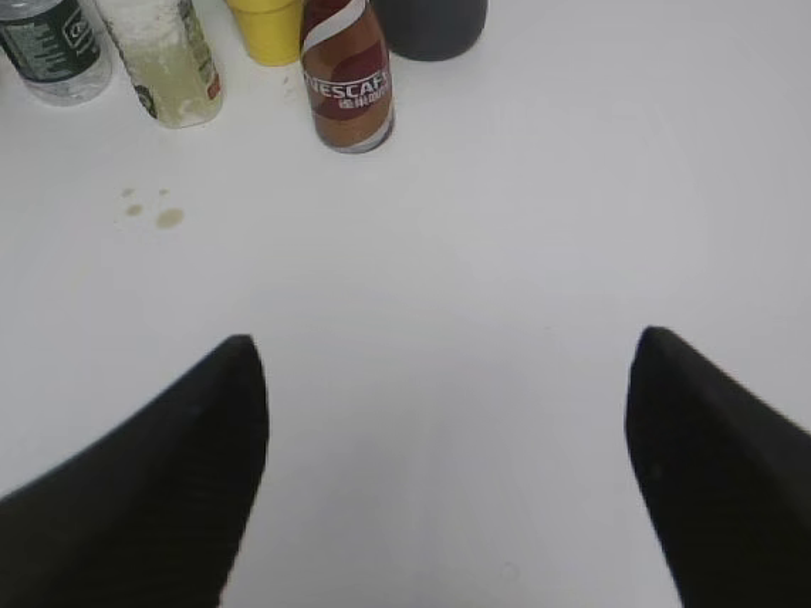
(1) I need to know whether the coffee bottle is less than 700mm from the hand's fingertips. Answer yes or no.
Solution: Yes.
